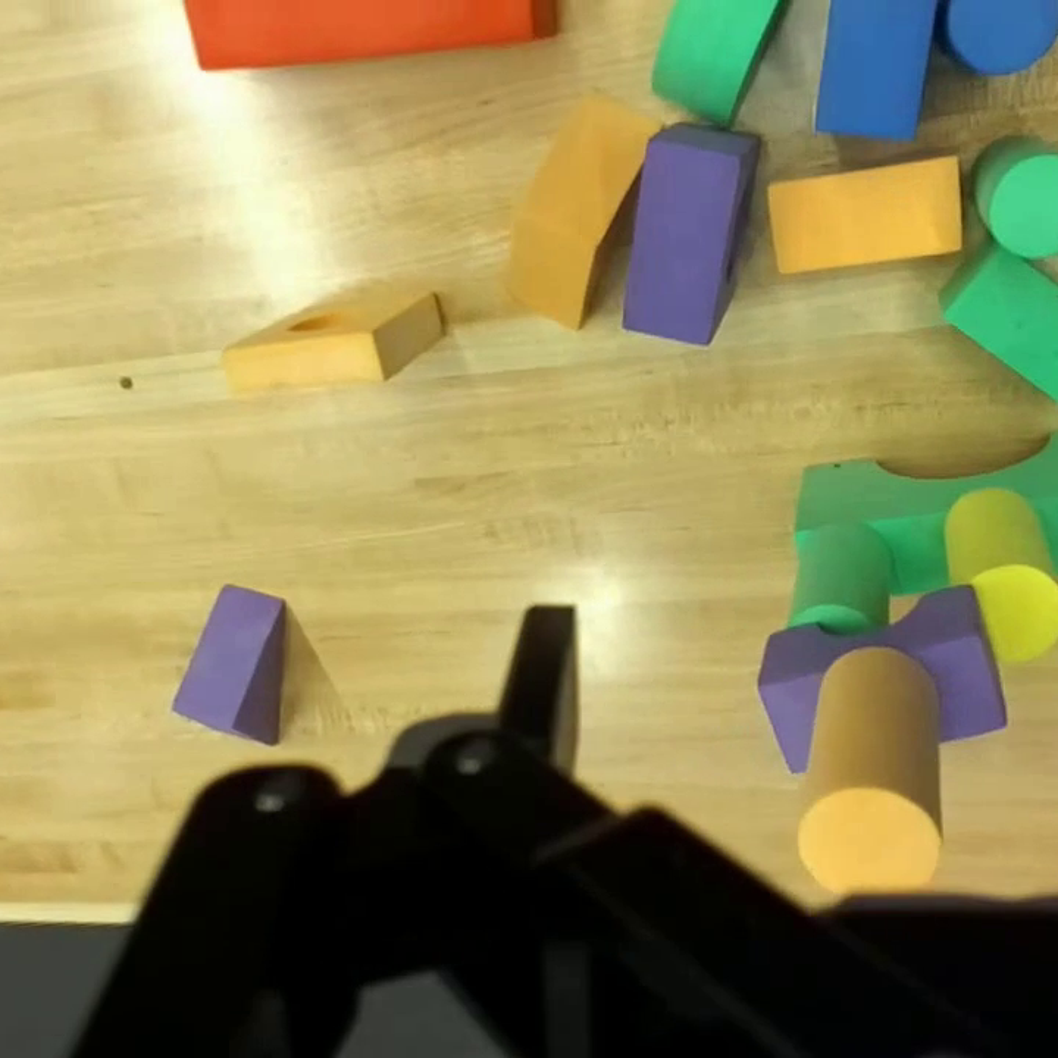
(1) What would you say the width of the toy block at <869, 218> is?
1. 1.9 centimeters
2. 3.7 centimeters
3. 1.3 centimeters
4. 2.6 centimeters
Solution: 2
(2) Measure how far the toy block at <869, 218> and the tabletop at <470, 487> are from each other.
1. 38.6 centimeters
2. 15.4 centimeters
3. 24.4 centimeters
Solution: 3
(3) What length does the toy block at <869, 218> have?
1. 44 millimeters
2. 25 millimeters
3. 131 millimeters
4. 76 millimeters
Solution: 4
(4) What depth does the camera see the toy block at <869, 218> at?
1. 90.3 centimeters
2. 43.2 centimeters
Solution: 2
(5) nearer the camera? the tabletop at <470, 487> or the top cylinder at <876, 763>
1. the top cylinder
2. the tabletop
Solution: 1
